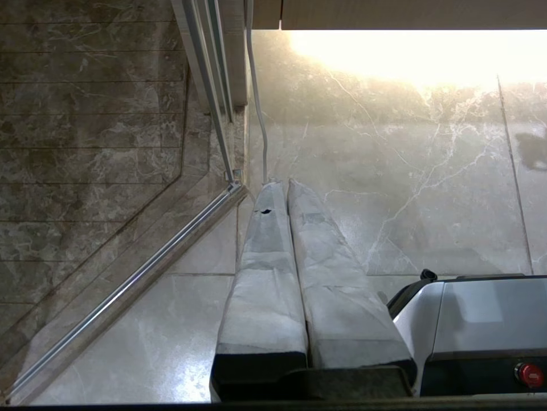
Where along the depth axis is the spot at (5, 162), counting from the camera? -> 75.0cm
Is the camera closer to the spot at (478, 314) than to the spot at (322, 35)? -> yes
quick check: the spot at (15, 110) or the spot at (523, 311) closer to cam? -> the spot at (523, 311)
